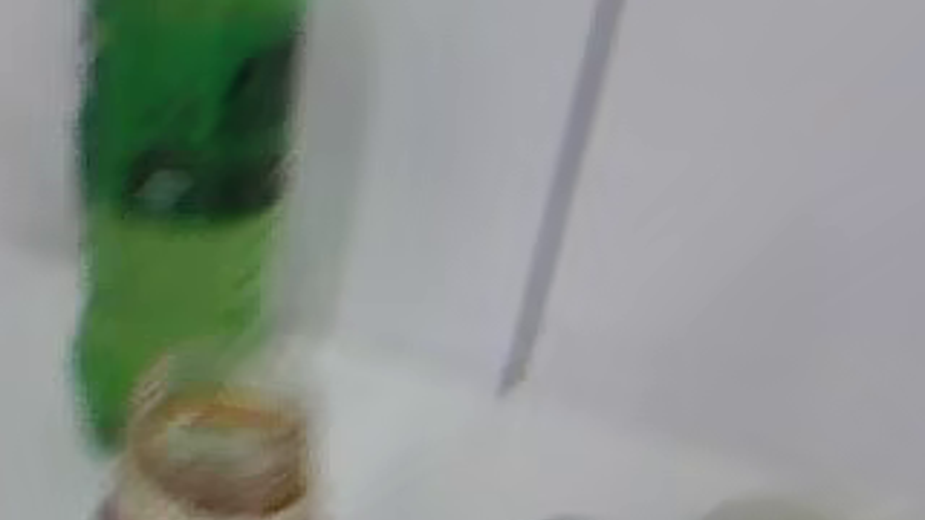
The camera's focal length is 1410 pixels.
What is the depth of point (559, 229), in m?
0.43
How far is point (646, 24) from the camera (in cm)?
38.7
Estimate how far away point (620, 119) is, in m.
0.41
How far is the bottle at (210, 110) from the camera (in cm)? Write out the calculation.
True size ≈ 5.3 cm
Edges: (82, 109), (290, 112)
Size in pixels = √((290 − 82)² + (112 − 109)²) = 208 px
Distance = focal length × true size / size in pixels = 1410 × 5.3 / 208 = 35.9 cm
